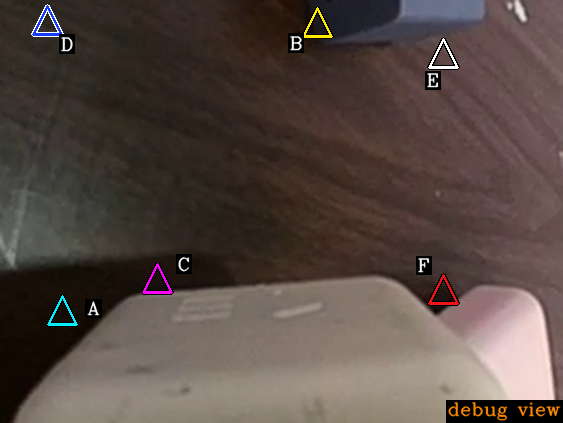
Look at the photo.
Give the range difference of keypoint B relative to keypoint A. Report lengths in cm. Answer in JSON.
{"estimate_cm": 3.7}
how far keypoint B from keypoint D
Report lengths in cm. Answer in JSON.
{"estimate_cm": 6.5}
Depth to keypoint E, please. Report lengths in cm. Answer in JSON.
{"estimate_cm": 19.9}
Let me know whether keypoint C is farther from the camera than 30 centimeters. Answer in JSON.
{"estimate": false}
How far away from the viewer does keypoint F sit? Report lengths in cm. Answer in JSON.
{"estimate_cm": 19.6}
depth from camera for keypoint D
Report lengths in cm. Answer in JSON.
{"estimate_cm": 12.2}
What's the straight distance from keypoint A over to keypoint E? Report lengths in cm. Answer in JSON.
{"estimate_cm": 13.1}
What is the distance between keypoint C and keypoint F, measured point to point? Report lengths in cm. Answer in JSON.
{"estimate_cm": 9.2}
